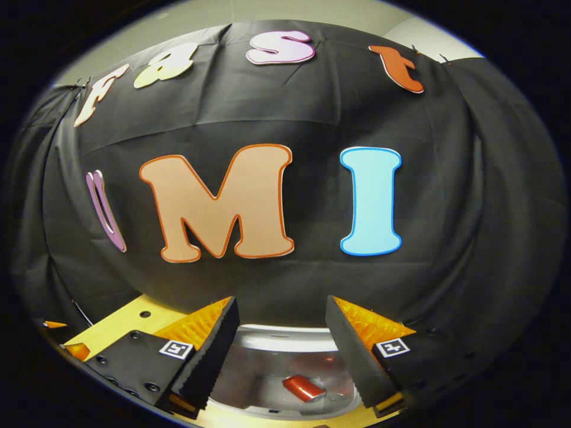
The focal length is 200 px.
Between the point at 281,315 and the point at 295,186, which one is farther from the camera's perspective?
the point at 281,315

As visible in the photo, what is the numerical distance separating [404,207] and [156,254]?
2.296 feet

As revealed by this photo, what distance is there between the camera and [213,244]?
440 millimetres

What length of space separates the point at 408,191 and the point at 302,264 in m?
0.351

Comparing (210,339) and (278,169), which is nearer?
(210,339)

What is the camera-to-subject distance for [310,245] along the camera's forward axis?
45.0cm

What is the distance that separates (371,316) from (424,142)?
0.549m

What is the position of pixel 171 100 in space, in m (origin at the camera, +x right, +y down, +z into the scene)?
(-0.303, -0.350, 0.349)

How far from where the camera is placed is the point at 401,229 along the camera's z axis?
425 millimetres

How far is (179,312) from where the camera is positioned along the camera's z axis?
577 millimetres

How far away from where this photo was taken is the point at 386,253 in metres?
0.431

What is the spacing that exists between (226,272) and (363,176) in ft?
1.457

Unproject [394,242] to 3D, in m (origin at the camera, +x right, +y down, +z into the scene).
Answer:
(0.281, 0.082, 0.427)

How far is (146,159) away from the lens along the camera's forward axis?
37.4 centimetres

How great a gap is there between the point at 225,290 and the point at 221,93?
0.604 m

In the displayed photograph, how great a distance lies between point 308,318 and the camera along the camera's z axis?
1.561 ft

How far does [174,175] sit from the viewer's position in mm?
383

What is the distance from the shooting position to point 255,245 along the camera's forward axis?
0.448 meters

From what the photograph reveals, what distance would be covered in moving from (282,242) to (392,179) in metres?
0.331

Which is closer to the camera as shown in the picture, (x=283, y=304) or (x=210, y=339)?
(x=210, y=339)

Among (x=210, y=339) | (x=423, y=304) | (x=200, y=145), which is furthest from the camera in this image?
(x=423, y=304)

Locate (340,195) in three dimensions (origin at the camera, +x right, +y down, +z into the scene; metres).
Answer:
(0.130, -0.049, 0.434)

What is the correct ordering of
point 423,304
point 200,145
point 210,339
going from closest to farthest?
point 210,339, point 200,145, point 423,304
